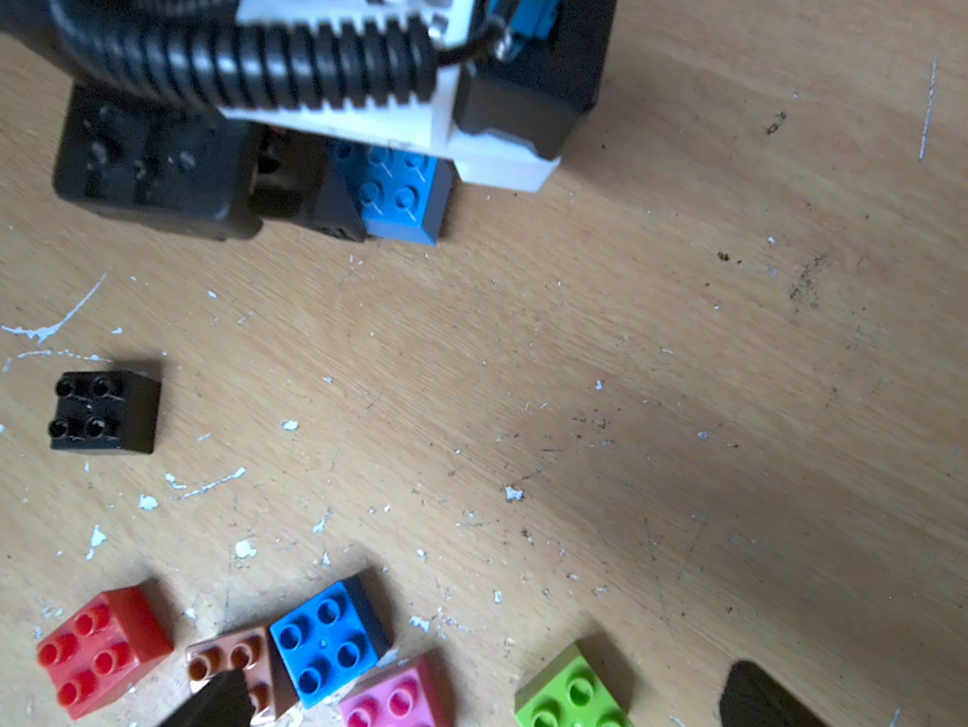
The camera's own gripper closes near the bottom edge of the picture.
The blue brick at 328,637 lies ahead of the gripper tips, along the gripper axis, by 6.7 cm.
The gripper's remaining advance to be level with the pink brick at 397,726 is 4.8 cm.
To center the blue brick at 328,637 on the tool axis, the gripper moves 5.5 cm to the left and 6.5 cm down.
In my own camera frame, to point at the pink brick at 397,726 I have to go down.
